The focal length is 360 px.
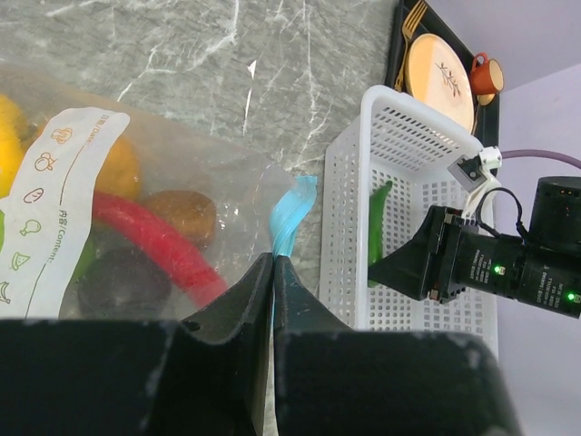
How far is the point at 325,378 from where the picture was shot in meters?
0.031

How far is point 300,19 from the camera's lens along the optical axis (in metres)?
0.465

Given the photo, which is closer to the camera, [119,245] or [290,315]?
[290,315]

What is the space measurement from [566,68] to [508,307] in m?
0.509

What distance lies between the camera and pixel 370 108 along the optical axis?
1.196 feet

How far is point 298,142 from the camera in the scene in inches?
17.28

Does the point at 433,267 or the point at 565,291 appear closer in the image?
the point at 565,291

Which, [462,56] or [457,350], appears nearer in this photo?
[457,350]

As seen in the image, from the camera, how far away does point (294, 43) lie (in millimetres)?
455

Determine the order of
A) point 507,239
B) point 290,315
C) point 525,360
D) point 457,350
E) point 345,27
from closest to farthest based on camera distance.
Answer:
point 457,350, point 290,315, point 507,239, point 345,27, point 525,360

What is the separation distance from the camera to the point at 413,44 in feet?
1.962

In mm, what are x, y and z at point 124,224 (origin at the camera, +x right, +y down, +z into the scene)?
(-124, 3, 266)

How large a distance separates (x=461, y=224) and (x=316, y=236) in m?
0.164

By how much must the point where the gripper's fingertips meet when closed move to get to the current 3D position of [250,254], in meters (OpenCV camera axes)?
(-0.036, 0.019, 0.232)

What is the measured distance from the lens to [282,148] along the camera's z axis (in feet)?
1.389

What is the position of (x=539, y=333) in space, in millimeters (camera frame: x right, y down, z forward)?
(478, 216, 670)

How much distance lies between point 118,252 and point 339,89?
1.199ft

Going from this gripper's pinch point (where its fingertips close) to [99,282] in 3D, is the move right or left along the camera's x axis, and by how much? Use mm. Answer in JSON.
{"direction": "left", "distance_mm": 137}

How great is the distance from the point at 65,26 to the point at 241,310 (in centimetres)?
33.7

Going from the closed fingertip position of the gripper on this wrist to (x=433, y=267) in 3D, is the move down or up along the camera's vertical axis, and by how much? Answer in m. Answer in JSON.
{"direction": "down", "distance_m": 0.031}

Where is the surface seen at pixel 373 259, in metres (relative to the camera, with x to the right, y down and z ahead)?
(0.108, 0.050, 0.454)

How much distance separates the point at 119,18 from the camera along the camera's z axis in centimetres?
32.7

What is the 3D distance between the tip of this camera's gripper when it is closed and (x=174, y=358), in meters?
0.116

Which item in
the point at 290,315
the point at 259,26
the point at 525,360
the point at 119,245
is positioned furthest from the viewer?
the point at 525,360

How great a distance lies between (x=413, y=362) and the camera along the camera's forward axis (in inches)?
1.24

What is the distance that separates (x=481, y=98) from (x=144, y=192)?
27.50 inches

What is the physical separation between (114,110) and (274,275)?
274 millimetres
